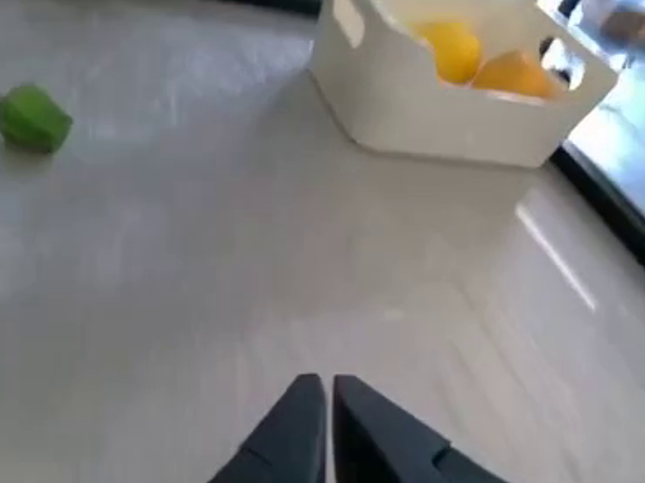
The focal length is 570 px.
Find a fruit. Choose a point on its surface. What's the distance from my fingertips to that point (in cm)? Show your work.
Where the fingertips would meet: at (338, 397), depth ≈ 10.9 cm
Fruit: at (454, 43), depth ≈ 43.8 cm
Forward = object depth − fingertip depth = 43.8 − 10.9 = 32.9 cm
Right of the fingertips ≈ 12.1 cm
Down from the fingertips ≈ -21.7 cm
Distance = √(forward² + right² + down²) = √(32.9² + 12.1² + (-21.7)²) = 41.2 cm
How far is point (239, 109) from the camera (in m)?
0.375
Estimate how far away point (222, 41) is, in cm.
43.6
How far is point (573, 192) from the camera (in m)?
0.441
